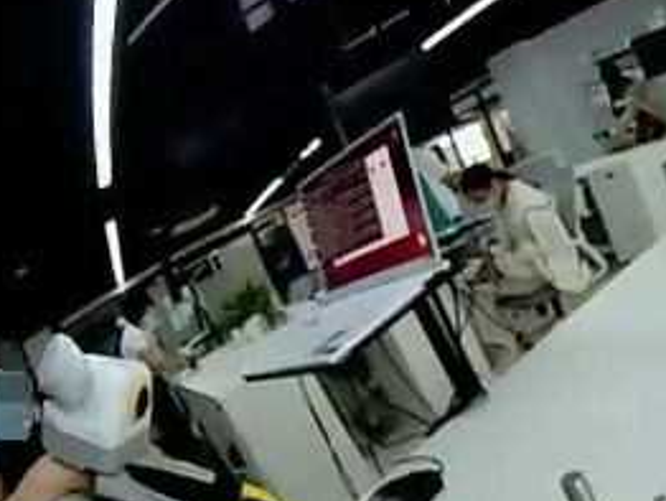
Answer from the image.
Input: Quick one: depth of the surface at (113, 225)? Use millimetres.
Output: 4875 mm
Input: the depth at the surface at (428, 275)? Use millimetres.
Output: 787 mm
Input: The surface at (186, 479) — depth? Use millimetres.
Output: 352 mm
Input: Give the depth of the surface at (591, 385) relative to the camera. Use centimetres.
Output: 56.8 cm
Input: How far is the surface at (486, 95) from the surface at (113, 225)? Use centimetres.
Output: 385.4 cm
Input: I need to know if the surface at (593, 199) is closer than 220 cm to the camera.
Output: no
